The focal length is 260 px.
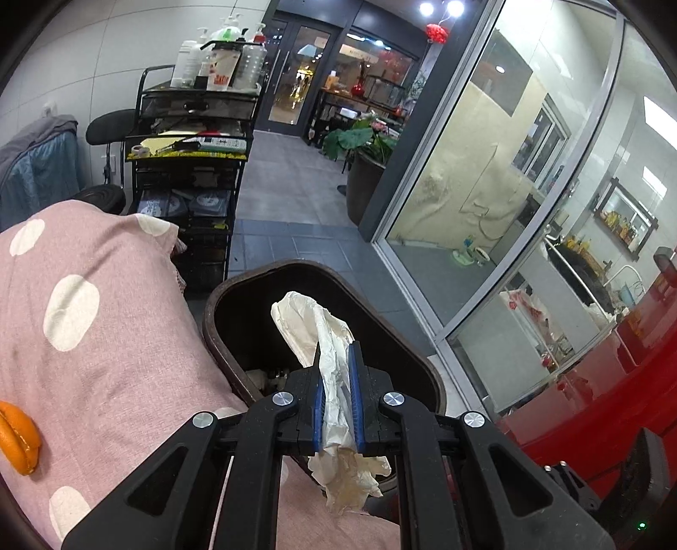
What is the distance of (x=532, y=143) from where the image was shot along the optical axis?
150.7cm

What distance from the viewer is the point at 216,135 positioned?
1.701ft

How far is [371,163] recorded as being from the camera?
67.95 inches

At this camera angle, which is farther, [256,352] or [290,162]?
[290,162]

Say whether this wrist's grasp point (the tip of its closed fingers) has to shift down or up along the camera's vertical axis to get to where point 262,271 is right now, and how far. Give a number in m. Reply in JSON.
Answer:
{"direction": "up", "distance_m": 0.052}

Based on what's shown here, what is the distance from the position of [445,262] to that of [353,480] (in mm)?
1935

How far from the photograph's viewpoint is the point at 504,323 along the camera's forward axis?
0.992 meters

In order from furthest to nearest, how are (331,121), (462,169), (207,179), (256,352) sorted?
(331,121) → (462,169) → (207,179) → (256,352)

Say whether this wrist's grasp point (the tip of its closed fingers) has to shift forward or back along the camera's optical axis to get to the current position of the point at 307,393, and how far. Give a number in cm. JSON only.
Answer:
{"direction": "back", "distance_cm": 5.0}

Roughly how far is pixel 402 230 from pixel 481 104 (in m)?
1.027

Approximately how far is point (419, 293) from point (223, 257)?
104.2 cm

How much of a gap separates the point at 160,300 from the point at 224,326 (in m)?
0.128

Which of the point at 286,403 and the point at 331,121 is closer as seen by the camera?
the point at 286,403

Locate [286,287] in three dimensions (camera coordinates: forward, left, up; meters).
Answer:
(0.380, 0.079, -0.005)

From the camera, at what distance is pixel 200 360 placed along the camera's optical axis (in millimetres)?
182

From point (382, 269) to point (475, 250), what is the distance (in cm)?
121.0

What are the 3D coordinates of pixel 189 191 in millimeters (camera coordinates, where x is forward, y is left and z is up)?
(656, 453, 280)

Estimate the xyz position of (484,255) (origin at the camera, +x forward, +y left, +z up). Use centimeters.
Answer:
(227.1, -142.5, 28.1)

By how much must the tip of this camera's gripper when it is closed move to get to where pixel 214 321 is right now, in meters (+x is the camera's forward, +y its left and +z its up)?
(0.129, 0.137, -0.006)

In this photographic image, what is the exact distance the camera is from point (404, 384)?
345 millimetres

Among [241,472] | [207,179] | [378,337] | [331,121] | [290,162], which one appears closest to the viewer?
[241,472]

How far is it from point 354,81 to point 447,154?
318.6cm

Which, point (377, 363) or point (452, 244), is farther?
point (452, 244)

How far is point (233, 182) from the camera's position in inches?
27.65

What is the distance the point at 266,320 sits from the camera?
0.400 meters

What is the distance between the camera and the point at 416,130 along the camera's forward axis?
1247 mm

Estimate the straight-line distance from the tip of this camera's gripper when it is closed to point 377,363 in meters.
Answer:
0.261
